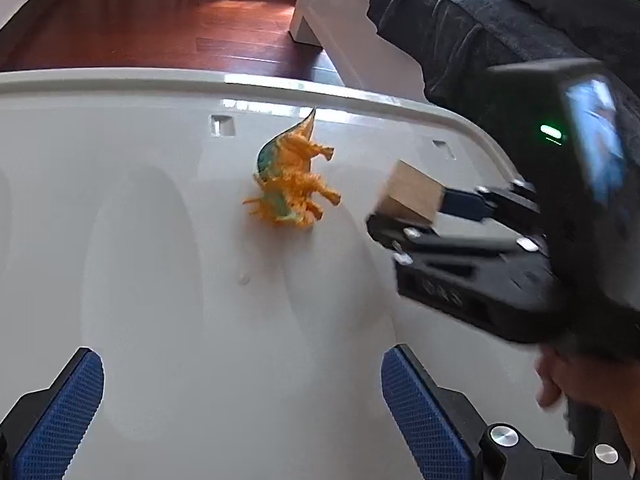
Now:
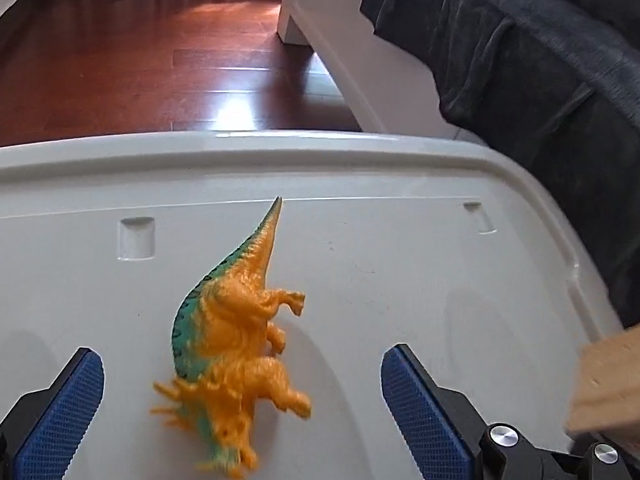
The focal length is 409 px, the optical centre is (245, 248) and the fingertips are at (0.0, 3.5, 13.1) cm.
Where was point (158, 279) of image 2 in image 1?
[241, 146]
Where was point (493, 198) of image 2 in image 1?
[456, 142]
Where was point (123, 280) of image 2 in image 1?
[216, 145]
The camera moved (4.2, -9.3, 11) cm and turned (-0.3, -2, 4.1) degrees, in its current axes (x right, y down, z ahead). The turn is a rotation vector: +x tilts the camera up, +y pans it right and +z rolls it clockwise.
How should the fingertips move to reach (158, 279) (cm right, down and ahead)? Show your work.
Match in image 1: (241, 146)
Lens distortion: small
Corrected for the turn = (241, 146) rotated by (0.3, 2, -4.1) degrees = (248, 144)
Disparity in y = 144 - 279 = -135 px
Pixels from centre = 144 - 248 = -104 px
Depth = (focal length × move down - pixels from centre × move ahead) / disparity = (409 × (-9.3) - (-104) × 11) / (-135) = (-3803.7 - (-1144)) / (-135) = -2659.7 / (-135) = 19.7 cm
Right of the camera = (x - centre x) × depth / focal length = (158 - 245) × 19.7 / 409 = -4.2 cm
Down from the camera = (y - centre y) × depth / focal length = (279 - 248) × 19.7 / 409 = 1.5 cm
Offset = (right, down, depth) - fingertips = (-4.2, 1.5, 19.7) - (0.0, 3.5, 13.1) = (-4.2, -2.0, 6.6) cm
Would the fingertips close on that exact spot? no
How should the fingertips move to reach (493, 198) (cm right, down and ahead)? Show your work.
Match in image 1: (456, 142)
Lens distortion: too large to triangulate
Depth ≈ 26.7 cm
Right of the camera ≈ 18.8 cm
Down from the camera ≈ -3.8 cm
Offset = (right, down, depth) - fingertips = (18.8, -3.8, 26.7) - (0.0, 3.5, 13.1) = (18.8, -7.3, 13.6) cm
Would the fingertips close on that exact spot? no
